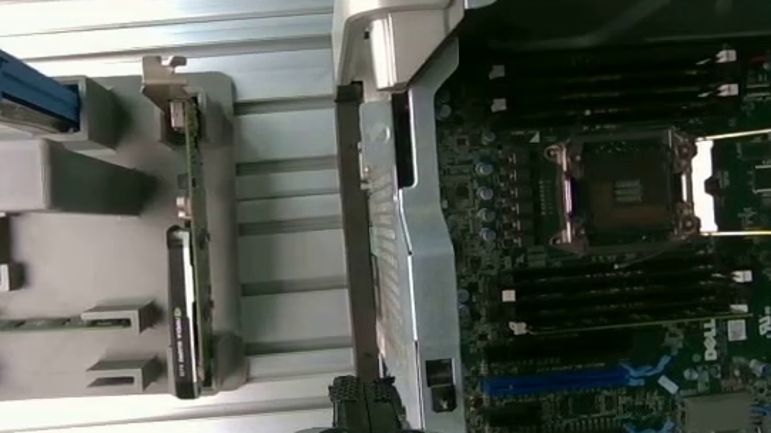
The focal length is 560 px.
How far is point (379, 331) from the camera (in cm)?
34.1
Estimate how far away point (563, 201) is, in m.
0.35
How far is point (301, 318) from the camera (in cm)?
36.9
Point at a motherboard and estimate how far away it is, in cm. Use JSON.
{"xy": [616, 178], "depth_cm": 35.2}
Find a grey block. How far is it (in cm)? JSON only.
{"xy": [30, 175], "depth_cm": 22.2}
